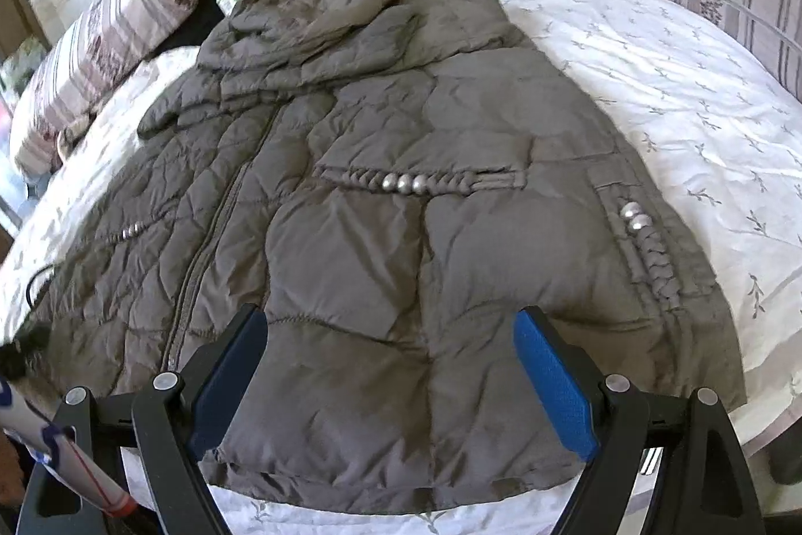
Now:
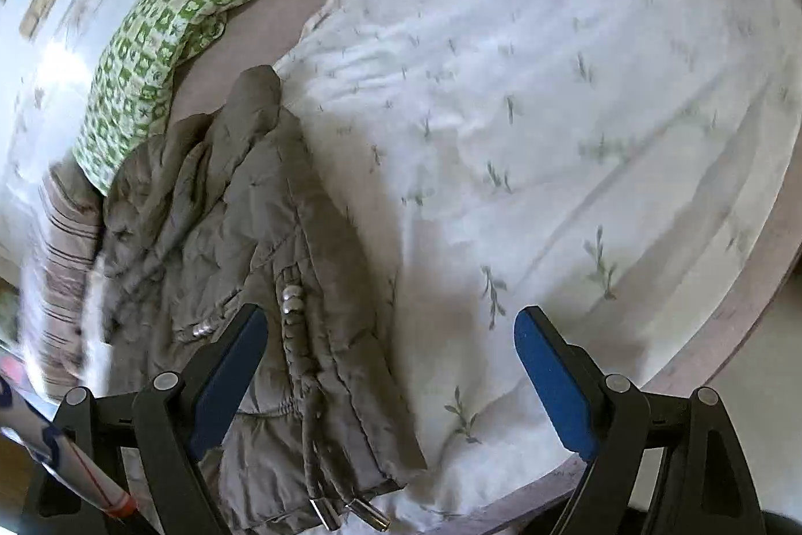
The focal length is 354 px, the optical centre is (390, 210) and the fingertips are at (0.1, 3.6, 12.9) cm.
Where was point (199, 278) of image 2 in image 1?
[392, 126]
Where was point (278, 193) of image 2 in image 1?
[582, 108]
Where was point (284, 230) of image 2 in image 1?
[601, 147]
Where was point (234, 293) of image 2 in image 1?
[504, 169]
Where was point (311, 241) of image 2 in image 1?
[641, 176]
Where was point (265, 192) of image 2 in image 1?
[559, 96]
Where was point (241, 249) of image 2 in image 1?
[501, 130]
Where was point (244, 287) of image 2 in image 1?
[529, 171]
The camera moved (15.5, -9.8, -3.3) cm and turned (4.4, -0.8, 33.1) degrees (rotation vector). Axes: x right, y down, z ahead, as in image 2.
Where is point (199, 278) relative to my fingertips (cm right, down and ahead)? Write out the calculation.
In image 1: (392, 126)
Lens distortion: too large to triangulate
Depth by eye ≈ 29.0 cm
Right of the camera ≈ -17.8 cm
Down from the camera ≈ 6.3 cm
Offset = (right, down, depth) − fingertips = (-17.8, 6.3, 29.0) − (0.1, 3.6, 12.9) = (-17.9, 2.7, 16.1) cm
Between the fingers? no
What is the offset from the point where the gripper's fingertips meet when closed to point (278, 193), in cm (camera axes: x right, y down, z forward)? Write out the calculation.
In image 1: (582, 108)
Lens distortion: too large to triangulate
Depth by eye ≈ 24.0 cm
Right of the camera ≈ -7.9 cm
Down from the camera ≈ -1.2 cm
Offset = (right, down, depth) − fingertips = (-7.9, -1.2, 24.0) − (0.1, 3.6, 12.9) = (-8.0, -4.8, 11.1) cm
Between the fingers? no
